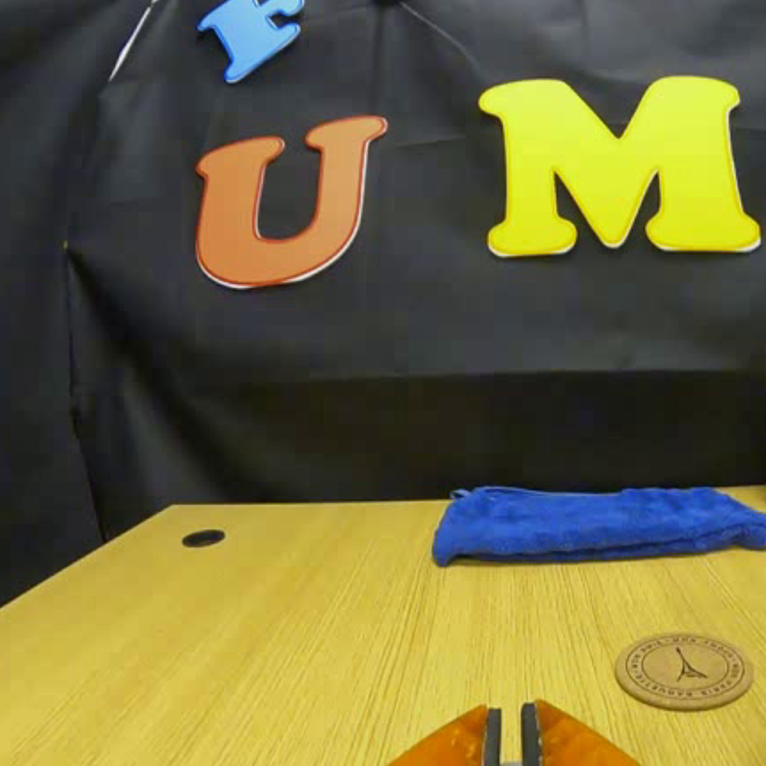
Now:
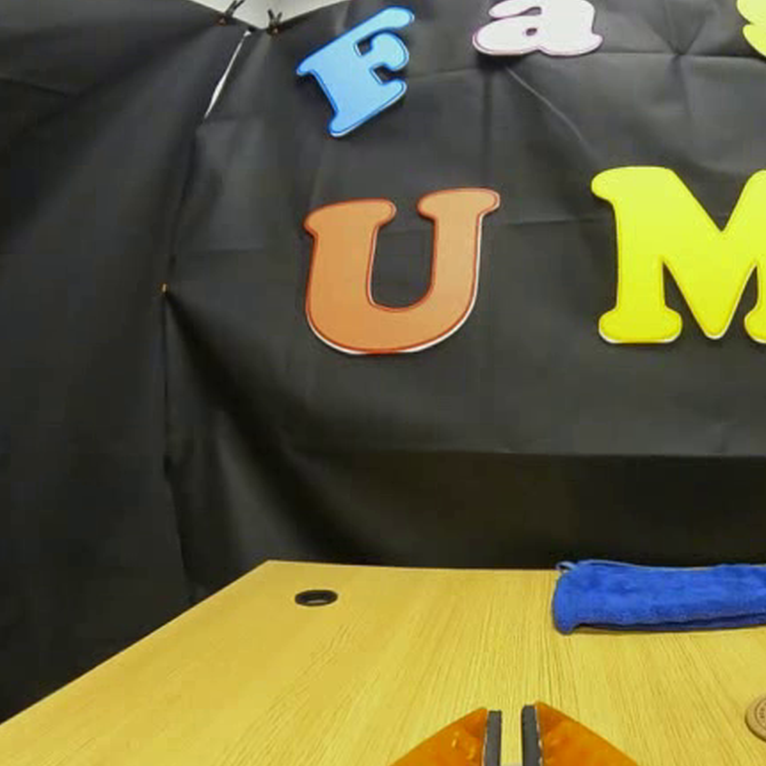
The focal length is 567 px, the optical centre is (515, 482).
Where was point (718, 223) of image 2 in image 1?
[615, 130]
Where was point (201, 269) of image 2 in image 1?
[100, 223]
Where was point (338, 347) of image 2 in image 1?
[226, 283]
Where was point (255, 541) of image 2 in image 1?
[163, 487]
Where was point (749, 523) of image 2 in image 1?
[659, 445]
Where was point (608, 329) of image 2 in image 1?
[498, 243]
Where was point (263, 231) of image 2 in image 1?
[160, 181]
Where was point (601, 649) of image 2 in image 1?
[475, 583]
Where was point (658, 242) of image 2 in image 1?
[549, 152]
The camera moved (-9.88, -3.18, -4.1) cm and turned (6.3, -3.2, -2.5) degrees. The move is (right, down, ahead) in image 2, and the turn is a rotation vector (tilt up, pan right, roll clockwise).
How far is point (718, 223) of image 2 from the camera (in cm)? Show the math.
In image 1: (615, 130)
Lens distortion: too large to triangulate
Estimated depth ≈ 68.2 cm
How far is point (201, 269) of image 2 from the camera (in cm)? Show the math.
In image 1: (100, 223)
Lens distortion: too large to triangulate
Estimated depth ≈ 78.1 cm
